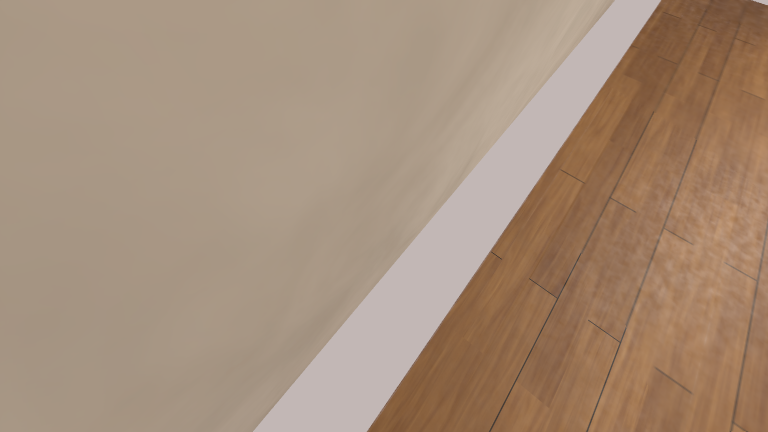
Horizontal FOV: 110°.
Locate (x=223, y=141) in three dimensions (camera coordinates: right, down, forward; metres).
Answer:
(-0.115, -0.054, 0.195)

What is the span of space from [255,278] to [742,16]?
4226 millimetres

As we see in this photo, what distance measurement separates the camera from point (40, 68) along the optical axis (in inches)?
4.35

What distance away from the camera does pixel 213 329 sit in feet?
1.112

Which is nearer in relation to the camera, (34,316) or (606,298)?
(34,316)

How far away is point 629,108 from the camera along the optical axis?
1.781m

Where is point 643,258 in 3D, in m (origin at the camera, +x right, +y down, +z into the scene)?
(1.252, 0.205, 1.310)

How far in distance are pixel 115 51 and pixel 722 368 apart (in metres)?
1.923

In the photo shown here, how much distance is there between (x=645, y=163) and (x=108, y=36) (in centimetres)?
220.5

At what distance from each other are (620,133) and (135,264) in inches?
89.64

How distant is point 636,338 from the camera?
3.760 ft

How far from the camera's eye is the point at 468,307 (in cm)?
118.3

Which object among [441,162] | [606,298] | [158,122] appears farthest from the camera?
[606,298]

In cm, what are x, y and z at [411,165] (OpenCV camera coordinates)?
(5.9, -10.8, 58.0)

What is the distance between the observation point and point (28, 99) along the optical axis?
113 millimetres

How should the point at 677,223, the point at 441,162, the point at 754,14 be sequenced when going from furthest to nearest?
1. the point at 754,14
2. the point at 677,223
3. the point at 441,162

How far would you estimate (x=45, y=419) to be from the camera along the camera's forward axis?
21.7 centimetres

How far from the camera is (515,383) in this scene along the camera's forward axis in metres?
1.059

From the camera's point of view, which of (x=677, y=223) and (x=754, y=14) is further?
(x=754, y=14)

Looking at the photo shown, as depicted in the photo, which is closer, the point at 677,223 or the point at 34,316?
the point at 34,316

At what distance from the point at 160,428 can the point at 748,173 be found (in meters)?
2.747

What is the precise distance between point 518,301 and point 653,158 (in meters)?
1.283

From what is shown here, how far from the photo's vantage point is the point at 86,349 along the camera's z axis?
0.208 meters
